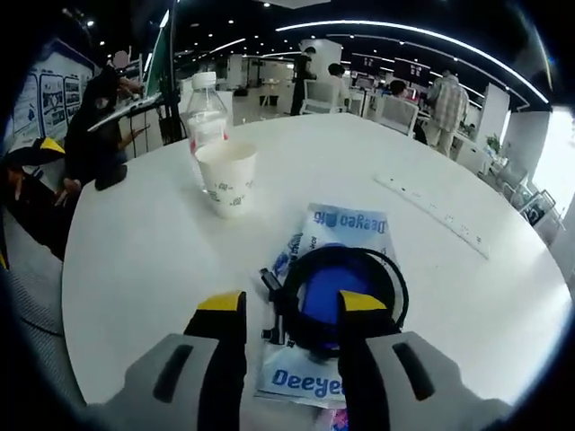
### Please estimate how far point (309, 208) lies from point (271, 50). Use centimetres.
665.9 cm

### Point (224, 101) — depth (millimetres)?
1586 mm

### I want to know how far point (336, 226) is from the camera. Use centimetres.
21.6 cm

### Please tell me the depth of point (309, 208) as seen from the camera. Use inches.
9.1 in

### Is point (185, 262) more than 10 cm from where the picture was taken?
yep

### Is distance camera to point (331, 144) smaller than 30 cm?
nope

